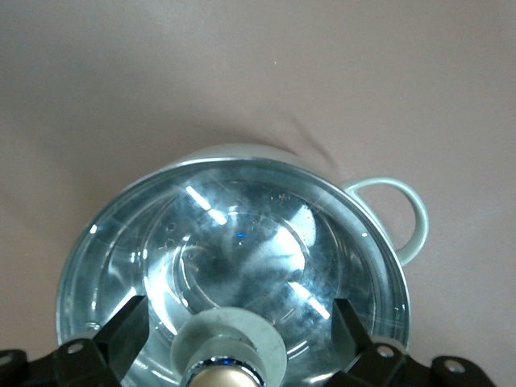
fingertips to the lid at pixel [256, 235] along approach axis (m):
0.077
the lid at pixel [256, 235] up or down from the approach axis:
up
